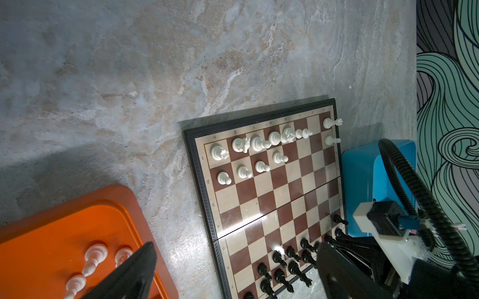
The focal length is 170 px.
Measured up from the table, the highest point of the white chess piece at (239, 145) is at 4.6 cm.
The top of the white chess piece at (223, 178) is 3.9 cm above the table.
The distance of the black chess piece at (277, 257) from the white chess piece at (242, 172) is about 15.3 cm.
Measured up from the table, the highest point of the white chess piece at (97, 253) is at 3.6 cm.
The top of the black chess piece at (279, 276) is 4.2 cm above the table.
